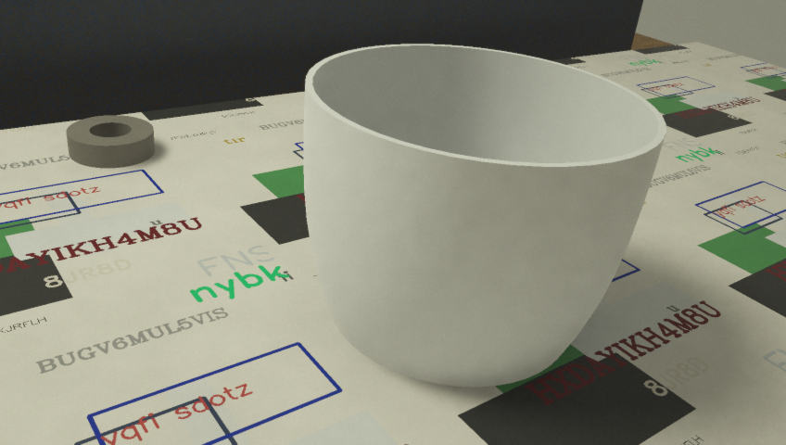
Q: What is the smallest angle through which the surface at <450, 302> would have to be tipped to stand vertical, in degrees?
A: 6 deg.
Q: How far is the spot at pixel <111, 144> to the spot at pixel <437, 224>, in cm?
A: 35 cm.
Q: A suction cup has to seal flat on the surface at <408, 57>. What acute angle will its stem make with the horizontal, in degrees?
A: 0 deg.
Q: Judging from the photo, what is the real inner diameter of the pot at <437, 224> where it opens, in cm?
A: 18 cm.
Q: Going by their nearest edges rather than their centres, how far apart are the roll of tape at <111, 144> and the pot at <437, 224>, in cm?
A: 20 cm.
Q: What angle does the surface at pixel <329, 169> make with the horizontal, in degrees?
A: 89 deg.
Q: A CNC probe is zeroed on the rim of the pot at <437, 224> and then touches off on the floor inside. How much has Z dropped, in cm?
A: 13 cm.
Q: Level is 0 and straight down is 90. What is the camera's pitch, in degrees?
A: 28 deg.
